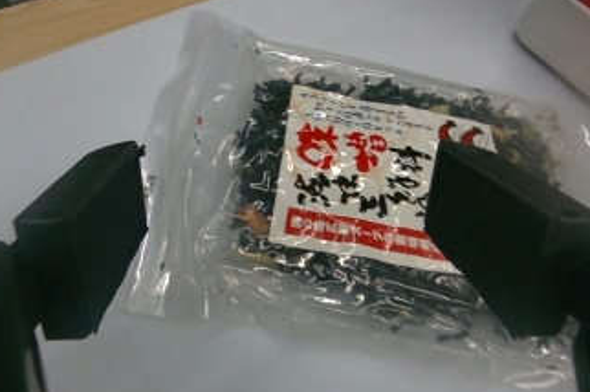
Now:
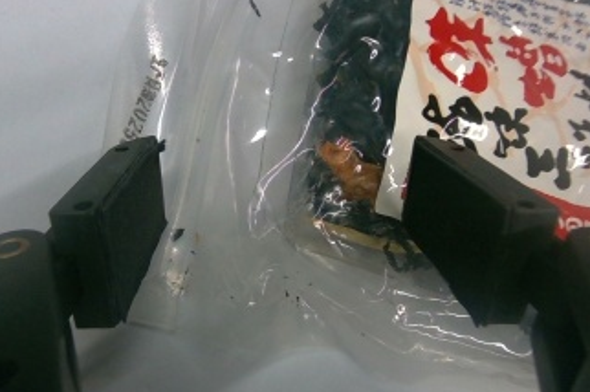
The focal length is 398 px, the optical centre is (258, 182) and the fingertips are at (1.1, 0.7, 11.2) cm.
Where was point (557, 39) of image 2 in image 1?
[382, 130]
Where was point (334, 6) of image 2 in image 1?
[244, 131]
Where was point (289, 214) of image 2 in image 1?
[219, 248]
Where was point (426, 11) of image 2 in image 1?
[296, 127]
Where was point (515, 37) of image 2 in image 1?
[354, 133]
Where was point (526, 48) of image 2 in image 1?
[361, 138]
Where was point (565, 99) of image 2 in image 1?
[384, 166]
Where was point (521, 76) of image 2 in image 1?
[356, 155]
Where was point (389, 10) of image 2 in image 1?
[272, 130]
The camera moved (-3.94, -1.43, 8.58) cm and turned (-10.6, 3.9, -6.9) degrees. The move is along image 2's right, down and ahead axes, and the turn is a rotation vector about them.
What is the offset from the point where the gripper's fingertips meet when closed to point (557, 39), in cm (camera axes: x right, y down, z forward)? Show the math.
In image 1: (382, 130)
Lens distortion: small
Corrected for the turn = (382, 130) rotated by (10.6, -3.9, 6.9) degrees = (367, 69)
Parallax in x = 367 − 557 = -190 px
Pixels from centre = 367 − 258 = 109 px
Depth = (focal length × move right − pixels from centre × move ahead) / parallax = (398 × (-3.94) − 109 × 8.58) / (-190) = (-1568.12 − 935.22) / (-190) = -2503.34 / (-190) = 13.2 cm
Right of the camera ≈ 10.1 cm
Down from the camera ≈ -4.8 cm
Offset = (right, down, depth) − fingertips = (10.1, -4.8, 13.2) − (1.1, 0.7, 11.2) = (9.0, -5.5, 2.0) cm
If I closed now, would that point be between the fingertips? no
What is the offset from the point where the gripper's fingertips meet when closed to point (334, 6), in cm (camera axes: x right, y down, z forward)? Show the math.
In image 1: (244, 131)
Lens distortion: small
Corrected for the turn = (244, 131) rotated by (10.6, -3.9, 6.9) degrees = (227, 50)
Parallax in x = 227 − 334 = -107 px
Pixels from centre = 227 − 258 = -31 px
Depth = (focal length × move right − pixels from centre × move ahead) / parallax = (398 × (-3.94) − (-31) × 8.58) / (-107) = (-1568.12 − (-265.98)) / (-107) = -1302.14 / (-107) = 12.2 cm
Right of the camera = (x − centre x) × depth / focal length = (334 − 258) × 12.2 / 398 = 2.3 cm
Down from the camera = (y − centre y) × depth / focal length = (6 − 182) × 12.2 / 398 = -5.4 cm
Offset = (right, down, depth) − fingertips = (2.3, -5.4, 12.2) − (1.1, 0.7, 11.2) = (1.2, -6.1, 1.0) cm
If I closed now, would that point be between the fingertips? no
